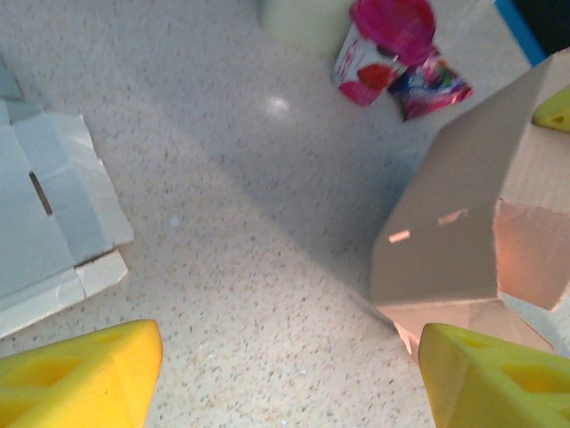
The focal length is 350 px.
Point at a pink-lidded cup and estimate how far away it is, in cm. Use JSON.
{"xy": [388, 40], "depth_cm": 34.7}
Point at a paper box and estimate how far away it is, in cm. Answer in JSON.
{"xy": [64, 225], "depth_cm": 26.9}
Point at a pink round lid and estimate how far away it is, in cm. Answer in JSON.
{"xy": [401, 26], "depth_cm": 35.4}
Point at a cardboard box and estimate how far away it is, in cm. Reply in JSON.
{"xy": [477, 227], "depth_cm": 17.8}
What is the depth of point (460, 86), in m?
0.482
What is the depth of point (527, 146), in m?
0.183
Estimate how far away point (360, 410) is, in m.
0.302
